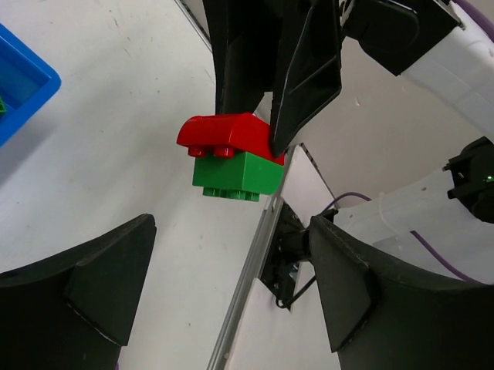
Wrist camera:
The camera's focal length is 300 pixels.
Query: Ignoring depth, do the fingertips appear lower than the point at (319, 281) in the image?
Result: Nope
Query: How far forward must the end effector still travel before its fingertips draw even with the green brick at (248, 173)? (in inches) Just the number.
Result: 0.6
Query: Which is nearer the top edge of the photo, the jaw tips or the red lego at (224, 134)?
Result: The red lego at (224, 134)
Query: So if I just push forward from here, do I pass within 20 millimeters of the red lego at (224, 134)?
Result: Nope
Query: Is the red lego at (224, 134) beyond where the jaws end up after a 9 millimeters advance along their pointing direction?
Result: Yep
